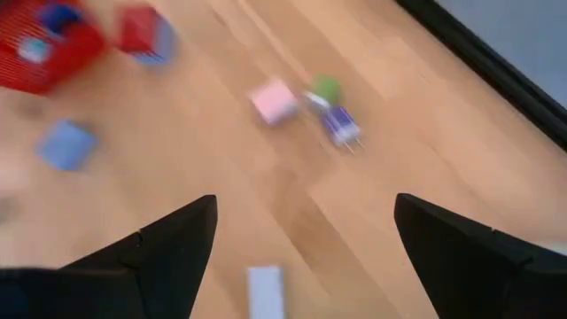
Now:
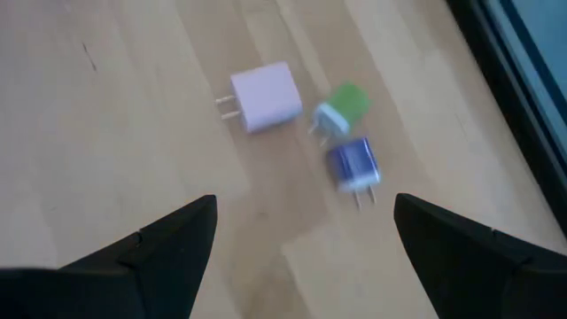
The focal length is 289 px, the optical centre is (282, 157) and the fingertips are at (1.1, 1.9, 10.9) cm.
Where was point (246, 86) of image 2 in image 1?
[261, 100]
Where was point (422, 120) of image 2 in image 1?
[389, 84]
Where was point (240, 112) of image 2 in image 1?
[261, 115]
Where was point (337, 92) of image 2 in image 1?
[315, 84]
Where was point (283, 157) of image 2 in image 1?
[295, 135]
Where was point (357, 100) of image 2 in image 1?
[330, 84]
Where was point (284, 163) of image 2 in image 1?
[297, 139]
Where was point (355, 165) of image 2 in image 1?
[341, 126]
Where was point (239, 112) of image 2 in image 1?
[261, 116]
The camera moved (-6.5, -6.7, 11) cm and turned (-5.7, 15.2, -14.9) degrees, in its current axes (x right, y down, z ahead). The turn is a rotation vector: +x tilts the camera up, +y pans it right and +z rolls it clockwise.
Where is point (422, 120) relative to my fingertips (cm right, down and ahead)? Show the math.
Same point in image 1: (389, 84)
Lens distortion: small
Corrected for the turn = (389, 84) rotated by (5.7, -15.2, 14.9) degrees = (328, 78)
Disparity in x = 328 - 422 = -94 px
Pixels from centre = 328 - 282 = 46 px
Depth = (focal length * move right - pixels from centre * move ahead) / disparity = (289 * (-6.5) - 46 * 11) / (-94) = (-1878.5 - 506) / (-94) = -2384.5 / (-94) = 25.4 cm
Right of the camera = (x - centre x) * depth / focal length = (422 - 282) * 25.4 / 289 = 12.3 cm
Down from the camera = (y - centre y) * depth / focal length = (120 - 157) * 25.4 / 289 = -3.3 cm
Offset = (right, down, depth) - fingertips = (12.3, -3.3, 25.4) - (1.1, 1.9, 10.9) = (11.2, -5.2, 14.5) cm
Between the fingers? no
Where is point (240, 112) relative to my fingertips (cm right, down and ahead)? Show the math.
Same point in image 1: (261, 115)
Lens distortion: small
Corrected for the turn = (261, 115) rotated by (5.7, -15.2, 14.9) degrees = (197, 68)
Disparity in y = 68 - 112 = -44 px
Pixels from centre = 68 - 157 = -89 px
Depth = (focal length * move down - pixels from centre * move ahead) / disparity = (289 * (-6.7) - (-89) * 11) / (-44) = (-1936.3 - (-979)) / (-44) = -957.3 / (-44) = 21.8 cm
Right of the camera = (x - centre x) * depth / focal length = (240 - 282) * 21.8 / 289 = -3.2 cm
Down from the camera = (y - centre y) * depth / focal length = (112 - 157) * 21.8 / 289 = -3.4 cm
Offset = (right, down, depth) - fingertips = (-3.2, -3.4, 21.8) - (1.1, 1.9, 10.9) = (-4.3, -5.3, 10.9) cm
Between the fingers? no
